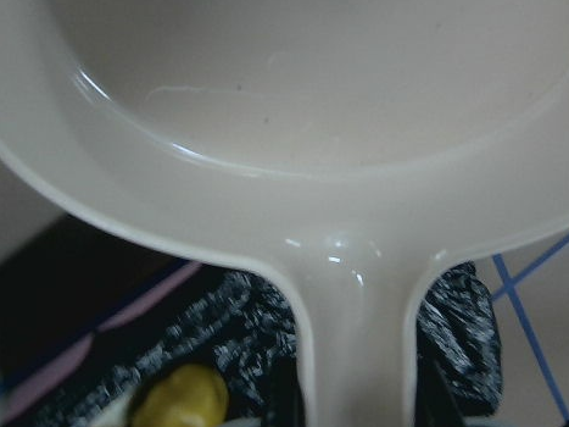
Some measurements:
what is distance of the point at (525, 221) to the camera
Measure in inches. 7.3 in
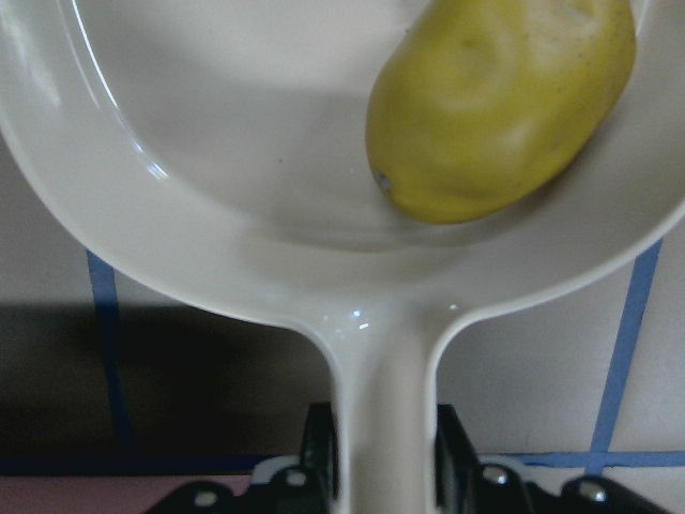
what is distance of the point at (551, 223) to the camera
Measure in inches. 6.8 in
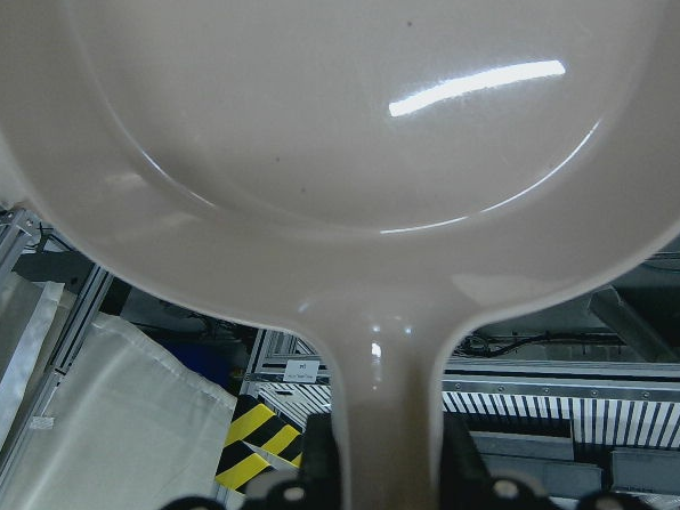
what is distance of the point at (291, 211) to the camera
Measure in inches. 8.2 in
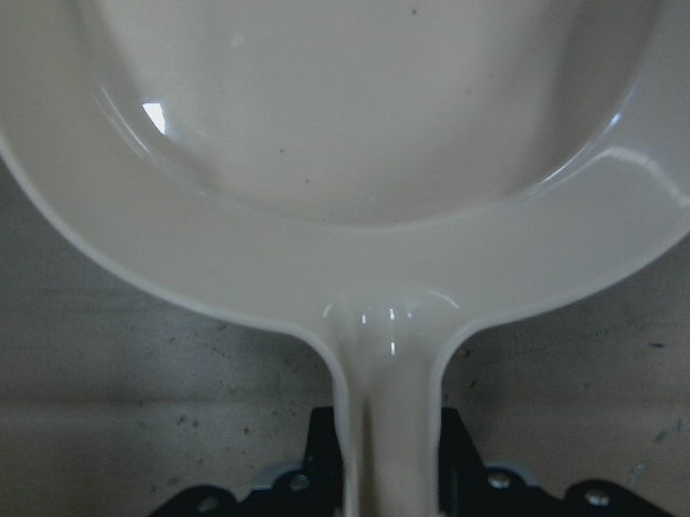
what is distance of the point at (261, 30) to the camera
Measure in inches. 7.1 in
